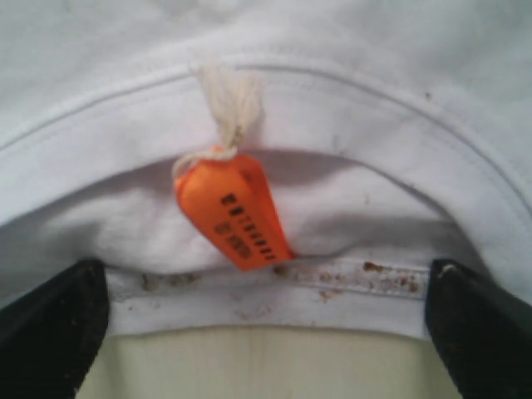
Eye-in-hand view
Distance between end-effector fingertips and the collar @ (274, 295)?
-> 0.008 m
Figure out the distance from the fingertips to the orange tag @ (229, 208).
A. 0.040 m
B. 0.023 m
-> A
